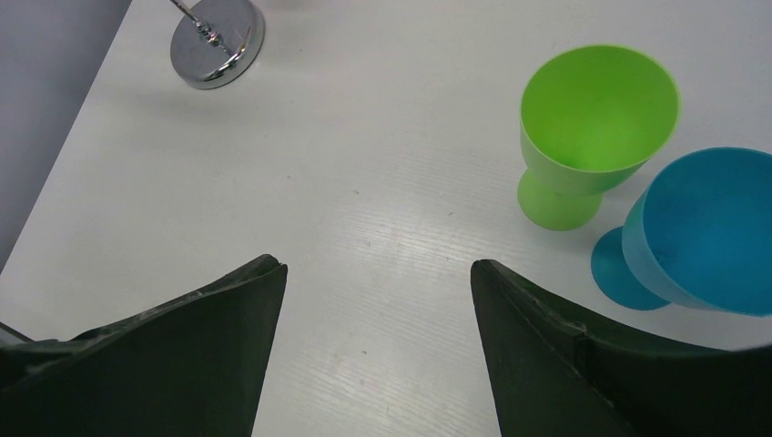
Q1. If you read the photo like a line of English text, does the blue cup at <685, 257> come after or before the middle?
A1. after

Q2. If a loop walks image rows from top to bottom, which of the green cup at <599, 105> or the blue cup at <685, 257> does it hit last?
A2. the blue cup

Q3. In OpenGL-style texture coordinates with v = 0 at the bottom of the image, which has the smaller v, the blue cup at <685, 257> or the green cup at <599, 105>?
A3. the blue cup

